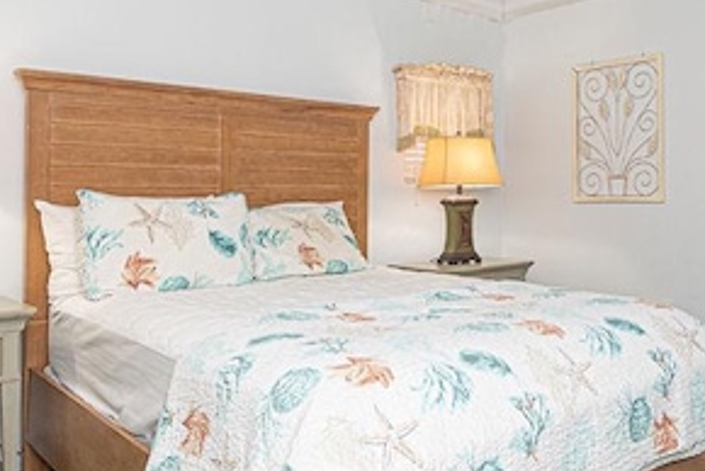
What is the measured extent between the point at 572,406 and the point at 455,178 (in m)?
2.31

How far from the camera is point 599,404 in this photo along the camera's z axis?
6.32 feet

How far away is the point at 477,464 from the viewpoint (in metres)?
1.66

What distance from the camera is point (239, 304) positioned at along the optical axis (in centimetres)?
263

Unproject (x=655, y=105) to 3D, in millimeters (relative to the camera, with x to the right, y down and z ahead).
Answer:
(1658, -712, 3857)

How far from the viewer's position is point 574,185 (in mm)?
4355

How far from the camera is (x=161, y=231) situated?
3.12 meters

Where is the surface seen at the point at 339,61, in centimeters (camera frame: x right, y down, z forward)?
(-5, -95, 412)

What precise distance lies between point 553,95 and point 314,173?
160 cm

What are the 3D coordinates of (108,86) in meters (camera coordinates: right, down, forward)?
(-1.01, -0.64, 3.38)

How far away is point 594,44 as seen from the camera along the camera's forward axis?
4184 mm

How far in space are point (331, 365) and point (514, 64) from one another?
11.5ft

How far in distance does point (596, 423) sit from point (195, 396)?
1024mm

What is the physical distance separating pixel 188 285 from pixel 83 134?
832 mm

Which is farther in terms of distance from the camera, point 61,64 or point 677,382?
point 61,64

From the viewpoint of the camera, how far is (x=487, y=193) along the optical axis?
4.79 meters

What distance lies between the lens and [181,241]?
3131 mm

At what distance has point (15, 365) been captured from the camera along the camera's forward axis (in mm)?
2817

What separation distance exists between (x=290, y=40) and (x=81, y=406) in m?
2.09
